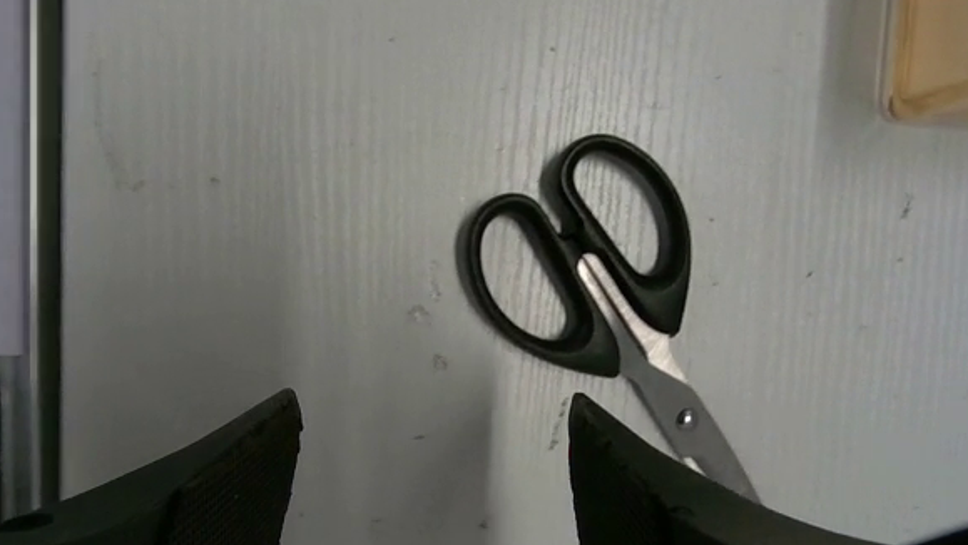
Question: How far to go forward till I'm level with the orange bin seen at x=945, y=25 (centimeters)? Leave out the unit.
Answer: 9.3

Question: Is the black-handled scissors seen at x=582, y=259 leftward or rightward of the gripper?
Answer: right

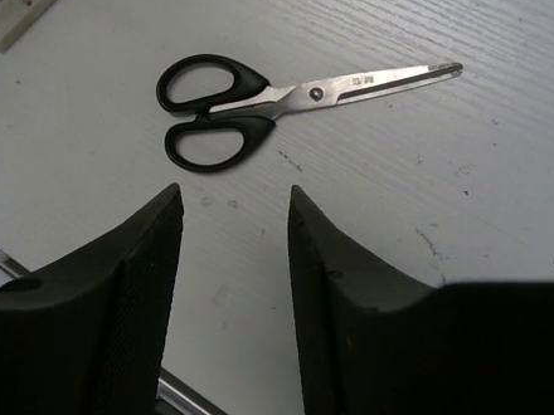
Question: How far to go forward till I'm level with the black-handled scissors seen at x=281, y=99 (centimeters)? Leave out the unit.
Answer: 10.0

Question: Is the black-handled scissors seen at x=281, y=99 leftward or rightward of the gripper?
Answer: right

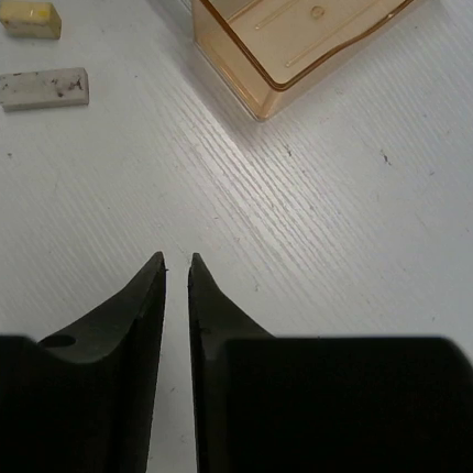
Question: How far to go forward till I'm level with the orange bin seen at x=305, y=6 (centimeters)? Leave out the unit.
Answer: 20.3

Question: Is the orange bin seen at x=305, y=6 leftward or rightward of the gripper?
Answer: right

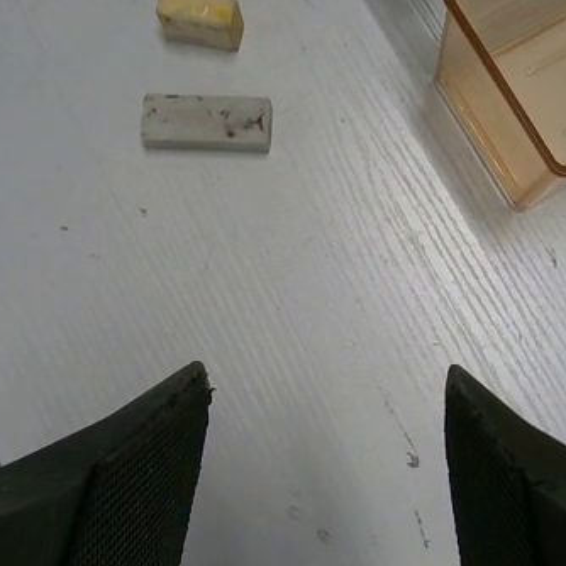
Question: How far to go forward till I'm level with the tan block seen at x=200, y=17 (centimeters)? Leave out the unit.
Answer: 18.4

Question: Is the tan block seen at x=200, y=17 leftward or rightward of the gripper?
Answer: left

